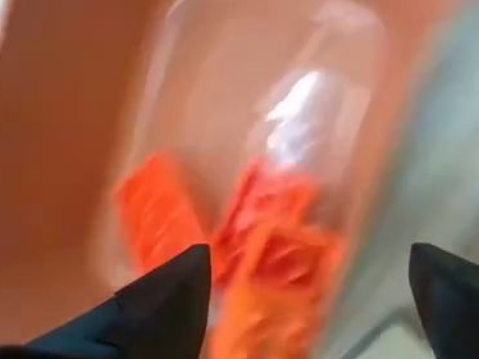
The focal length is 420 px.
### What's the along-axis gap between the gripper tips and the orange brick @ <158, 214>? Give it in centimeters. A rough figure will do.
about 7 cm

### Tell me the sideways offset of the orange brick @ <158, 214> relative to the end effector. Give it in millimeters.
left 60 mm

